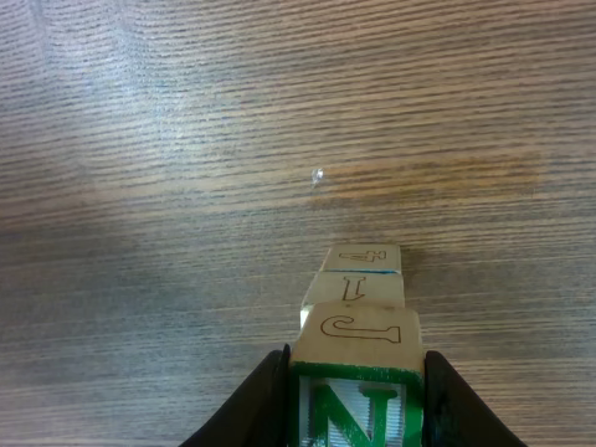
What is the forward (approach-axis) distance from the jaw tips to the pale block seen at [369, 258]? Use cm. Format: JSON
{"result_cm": 6.3}
